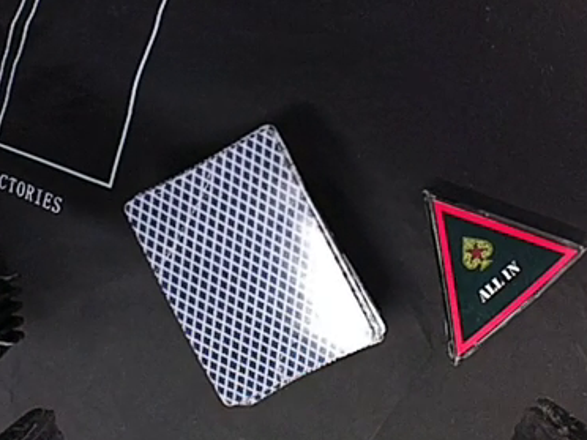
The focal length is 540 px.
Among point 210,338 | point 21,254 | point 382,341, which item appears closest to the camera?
point 210,338

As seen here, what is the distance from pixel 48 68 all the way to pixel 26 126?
29 millimetres

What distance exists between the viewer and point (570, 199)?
193 millimetres

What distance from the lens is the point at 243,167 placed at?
0.615 feet

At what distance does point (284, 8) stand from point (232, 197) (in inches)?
3.19

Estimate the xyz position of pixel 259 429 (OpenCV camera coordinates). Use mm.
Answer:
(-14, 90, 220)

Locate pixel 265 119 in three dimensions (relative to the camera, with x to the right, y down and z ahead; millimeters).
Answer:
(-11, -40, 210)

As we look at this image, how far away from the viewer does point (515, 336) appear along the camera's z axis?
0.657 feet

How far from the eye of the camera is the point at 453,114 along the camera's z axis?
19.8 centimetres

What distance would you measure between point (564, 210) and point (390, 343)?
0.283 ft

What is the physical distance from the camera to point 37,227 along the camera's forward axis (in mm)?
231

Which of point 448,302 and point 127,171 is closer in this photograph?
point 448,302

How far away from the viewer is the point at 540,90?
191mm

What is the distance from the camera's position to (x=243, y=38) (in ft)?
0.69

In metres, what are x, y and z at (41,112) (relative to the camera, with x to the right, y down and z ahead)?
(-0.116, -0.048, 0.226)

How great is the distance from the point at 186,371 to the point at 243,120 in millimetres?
109

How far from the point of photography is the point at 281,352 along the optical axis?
18.9cm

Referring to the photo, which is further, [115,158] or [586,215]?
[115,158]

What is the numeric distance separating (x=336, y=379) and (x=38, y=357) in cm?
14.2

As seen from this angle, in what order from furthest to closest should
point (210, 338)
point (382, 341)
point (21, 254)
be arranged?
1. point (21, 254)
2. point (382, 341)
3. point (210, 338)

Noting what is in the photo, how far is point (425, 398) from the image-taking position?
0.21 meters

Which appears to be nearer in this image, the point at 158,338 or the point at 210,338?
the point at 210,338

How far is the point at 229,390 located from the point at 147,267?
0.215ft
